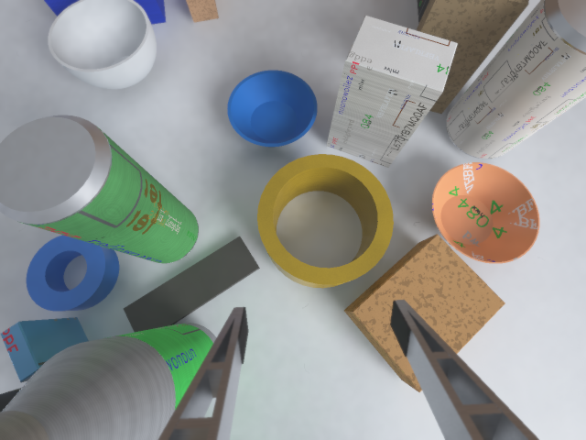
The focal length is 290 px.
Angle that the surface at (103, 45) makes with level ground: 45°
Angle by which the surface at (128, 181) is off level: 90°
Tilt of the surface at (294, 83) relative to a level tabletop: 55°
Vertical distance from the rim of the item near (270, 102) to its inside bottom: 0.020 meters
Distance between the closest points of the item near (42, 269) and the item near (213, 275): 0.021 meters
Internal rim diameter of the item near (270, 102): 0.075 meters
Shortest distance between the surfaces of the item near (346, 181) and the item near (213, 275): 0.012 meters
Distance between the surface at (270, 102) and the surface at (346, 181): 0.120 meters
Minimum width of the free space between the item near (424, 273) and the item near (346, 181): 0.014 meters
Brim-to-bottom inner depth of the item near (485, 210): 0.025 meters
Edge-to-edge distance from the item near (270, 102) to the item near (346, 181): 0.026 meters
